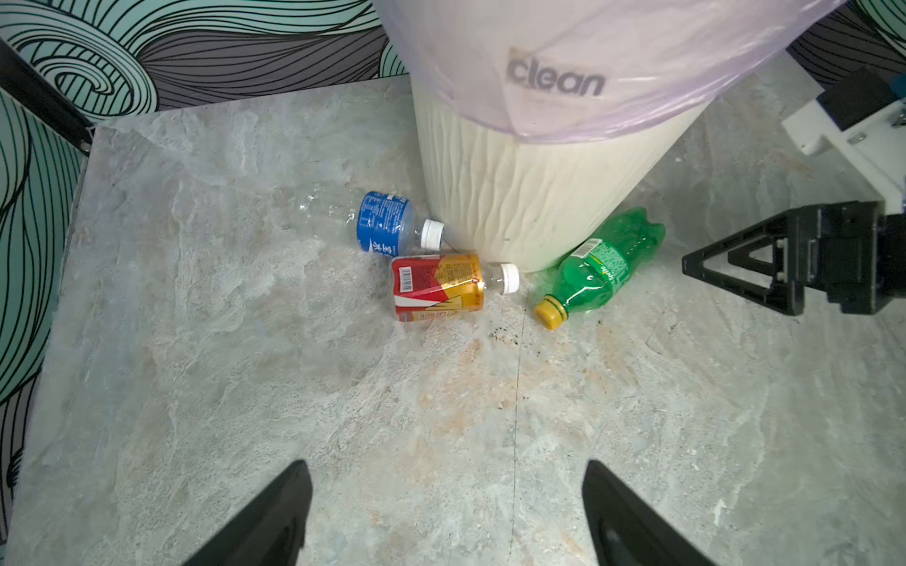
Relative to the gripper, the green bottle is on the right.
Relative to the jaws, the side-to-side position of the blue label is 6.6 centimetres left.
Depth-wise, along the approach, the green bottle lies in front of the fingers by 23.1 centimetres.
